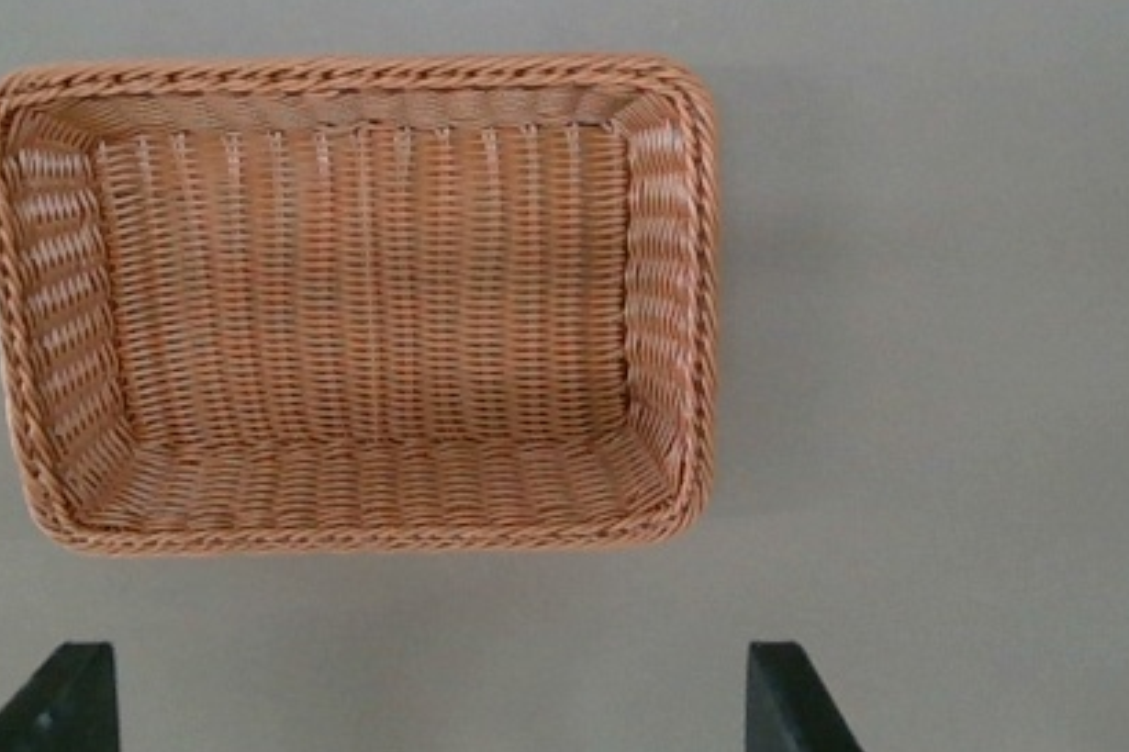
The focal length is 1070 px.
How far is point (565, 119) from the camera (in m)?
0.542
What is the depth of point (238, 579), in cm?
60.5
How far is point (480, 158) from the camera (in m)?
0.549
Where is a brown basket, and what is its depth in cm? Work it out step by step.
Pixel: (342, 78)
Edges: (345, 60), (354, 548)
Span in pixels = √((354 − 345)² + (548 − 60)²) = 488 px
Actual span ≈ 23.8 cm
Depth = focal length × actual span / span in pixels = 1070 × 23.8 / 488 = 52.2 cm
